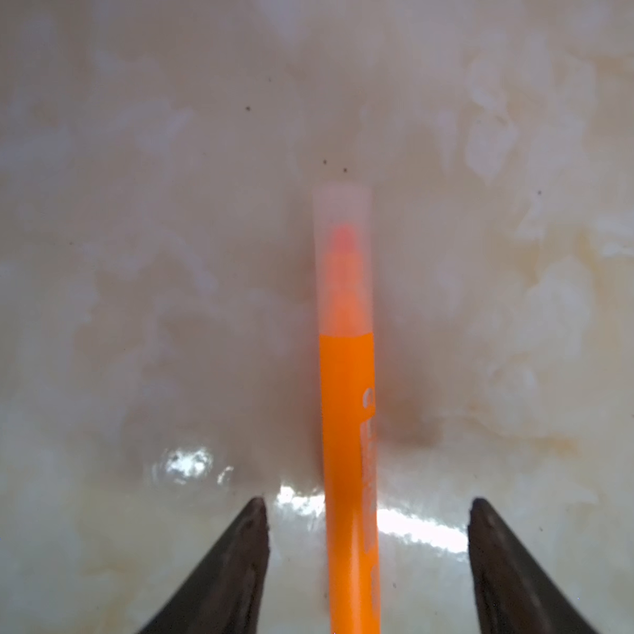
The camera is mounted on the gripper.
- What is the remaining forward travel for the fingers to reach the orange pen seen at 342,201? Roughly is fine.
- about 0.04 meters
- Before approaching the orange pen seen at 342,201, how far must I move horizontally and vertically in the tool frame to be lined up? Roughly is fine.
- 0.01 meters left, then 0.07 meters up
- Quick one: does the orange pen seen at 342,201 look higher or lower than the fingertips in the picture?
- higher
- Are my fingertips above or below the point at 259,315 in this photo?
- below
